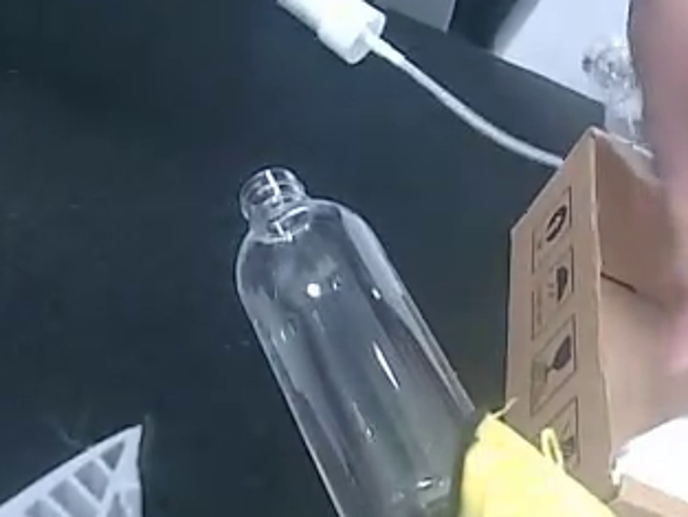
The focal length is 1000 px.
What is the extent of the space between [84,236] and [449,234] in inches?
5.25

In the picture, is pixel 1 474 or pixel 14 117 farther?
pixel 14 117

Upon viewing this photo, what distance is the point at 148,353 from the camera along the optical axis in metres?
0.265

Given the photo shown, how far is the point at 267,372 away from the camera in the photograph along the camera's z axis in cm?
27.9

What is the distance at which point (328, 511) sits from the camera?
25.8 centimetres

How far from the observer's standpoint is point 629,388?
33.8 cm

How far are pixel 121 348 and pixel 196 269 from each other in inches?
1.58

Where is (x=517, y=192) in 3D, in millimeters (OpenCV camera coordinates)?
(66, -25, 390)

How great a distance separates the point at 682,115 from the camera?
26.9cm

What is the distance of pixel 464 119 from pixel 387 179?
62 mm

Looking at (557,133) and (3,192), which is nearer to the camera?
(3,192)

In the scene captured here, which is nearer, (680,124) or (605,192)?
(680,124)

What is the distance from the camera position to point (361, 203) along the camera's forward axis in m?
0.346

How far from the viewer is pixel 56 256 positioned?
0.274m

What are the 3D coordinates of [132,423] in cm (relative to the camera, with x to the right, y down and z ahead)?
(-5.3, 4.2, 24.9)

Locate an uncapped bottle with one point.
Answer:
[348, 361]

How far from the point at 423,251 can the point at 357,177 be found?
0.119ft

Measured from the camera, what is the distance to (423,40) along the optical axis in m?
0.436
